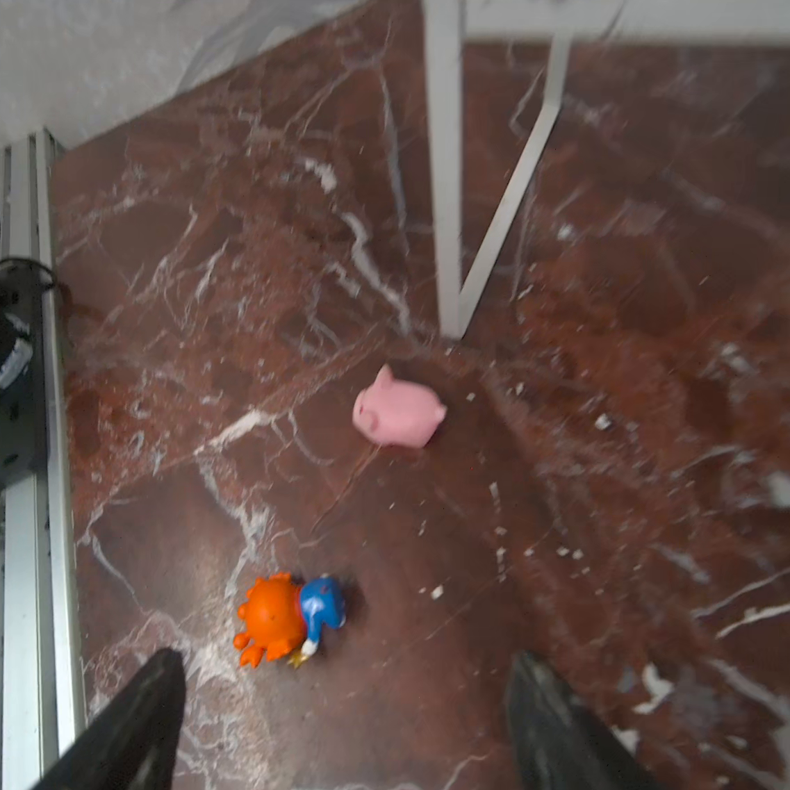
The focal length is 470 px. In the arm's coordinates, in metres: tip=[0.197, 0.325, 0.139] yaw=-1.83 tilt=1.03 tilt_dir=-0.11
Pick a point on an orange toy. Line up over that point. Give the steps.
Orange toy: at (278, 622)
Going straight down, the gripper lands at: (405, 689)
Offset right in the image: about -0.050 m
Offset up in the image: about 0.024 m
Image right, in the arm's axes = (cos(yaw), sin(yaw)) = (cos(-1.83), sin(-1.83)) = (-0.256, -0.967)
Image up, in the arm's axes = (-sin(yaw), cos(yaw)) = (0.967, -0.256)
Move = offset right * image right + offset up * image up = -0.050 * (-0.256, -0.967) + 0.024 * (0.967, -0.256) = (0.036, 0.042) m
New position = tip + move = (0.197, 0.325) + (0.036, 0.042) = (0.233, 0.367) m
Length of the move = sqrt(0.036^2 + 0.042^2) = 0.055 m
Already lined up (within 0.02 m)? 0.055 >= 0.02, so no
